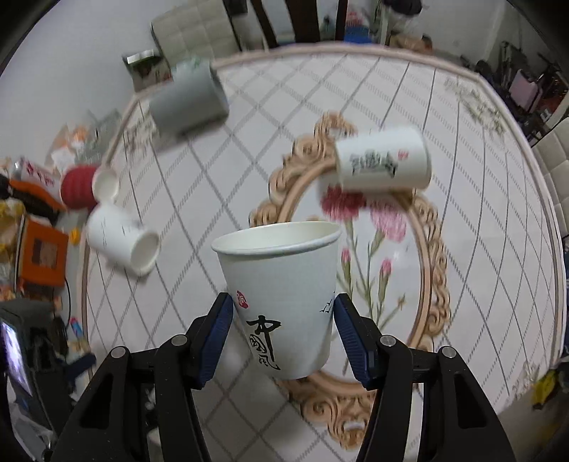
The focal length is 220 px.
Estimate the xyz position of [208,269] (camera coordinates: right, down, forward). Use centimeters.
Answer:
(-8.1, 3.1, 22.9)

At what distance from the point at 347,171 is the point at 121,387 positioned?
211 millimetres

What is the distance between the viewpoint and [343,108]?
0.851 feet

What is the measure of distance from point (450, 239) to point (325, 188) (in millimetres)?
157

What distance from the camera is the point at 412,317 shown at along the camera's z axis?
18.4cm

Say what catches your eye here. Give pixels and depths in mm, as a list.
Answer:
- paper cup (281, 302): 95 mm

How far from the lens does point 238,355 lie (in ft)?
0.66

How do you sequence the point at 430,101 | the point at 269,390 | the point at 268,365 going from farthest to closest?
the point at 430,101
the point at 269,390
the point at 268,365

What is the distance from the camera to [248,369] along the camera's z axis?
196 mm

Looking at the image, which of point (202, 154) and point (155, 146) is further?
point (155, 146)

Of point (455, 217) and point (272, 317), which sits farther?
point (455, 217)

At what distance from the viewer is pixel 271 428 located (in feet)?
0.57

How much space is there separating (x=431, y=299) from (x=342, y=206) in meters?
0.14

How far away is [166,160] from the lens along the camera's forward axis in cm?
28.2

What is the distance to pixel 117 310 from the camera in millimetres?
235

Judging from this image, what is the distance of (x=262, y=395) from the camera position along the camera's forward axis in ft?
0.61

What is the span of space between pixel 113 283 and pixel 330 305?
30.5 cm

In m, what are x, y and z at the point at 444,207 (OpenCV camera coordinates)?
(0.192, -0.041, 0.206)
